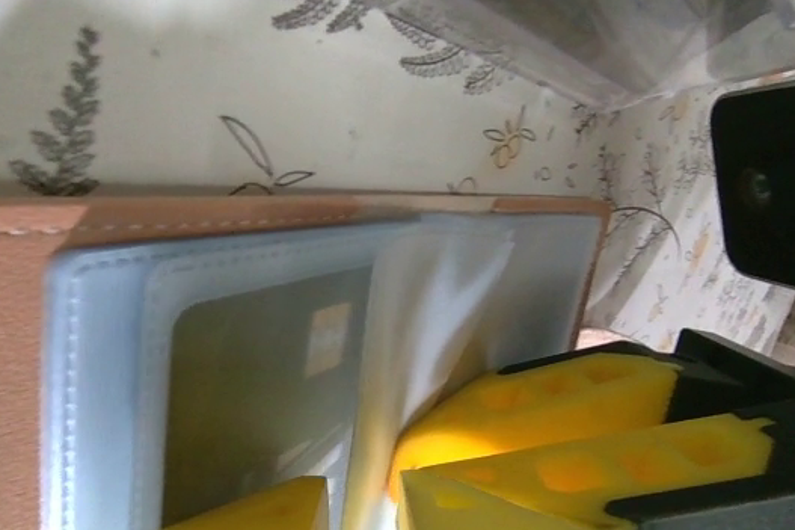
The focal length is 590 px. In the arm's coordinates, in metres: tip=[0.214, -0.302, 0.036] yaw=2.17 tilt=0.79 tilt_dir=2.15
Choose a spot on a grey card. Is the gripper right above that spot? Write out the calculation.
Grey card: pixel (251, 406)
Going straight down, the gripper lands at: (306, 457)
Offset right in the picture ~ -0.010 m
Offset up in the picture ~ 0.017 m
Picture right, in the arm's axes = (cos(yaw), sin(yaw)) = (cos(2.17), sin(2.17)) = (-0.564, 0.826)
Picture up, in the arm's axes = (-sin(yaw), cos(yaw)) = (-0.826, -0.564)
Move = offset right * picture right + offset up * picture up = -0.010 * (-0.564, 0.826) + 0.017 * (-0.826, -0.564) = (-0.008, -0.018) m
New position = tip + move = (0.214, -0.302) + (-0.008, -0.018) = (0.206, -0.320) m
Length of the move = sqrt((-0.008)**2 + (-0.018)**2) = 0.01970 m
Lined up (within 0.02 m)? 0.01970 < 0.02, so yes
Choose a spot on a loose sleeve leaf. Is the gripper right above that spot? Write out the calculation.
Loose sleeve leaf: pixel (439, 316)
Going straight down, the gripper lands at: (306, 457)
Offset right in the picture ~ 0.038 m
Offset up in the picture ~ 0.011 m
Picture right, in the arm's axes = (cos(yaw), sin(yaw)) = (cos(2.17), sin(2.17)) = (-0.564, 0.826)
Picture up, in the arm's axes = (-sin(yaw), cos(yaw)) = (-0.826, -0.564)
Move = offset right * picture right + offset up * picture up = 0.038 * (-0.564, 0.826) + 0.011 * (-0.826, -0.564) = (-0.031, 0.025) m
New position = tip + move = (0.214, -0.302) + (-0.031, 0.025) = (0.183, -0.277) m
Length of the move = sqrt((-0.031)**2 + 0.025**2) = 0.040 m
Lined up (within 0.02 m)? 0.040 >= 0.02, so no
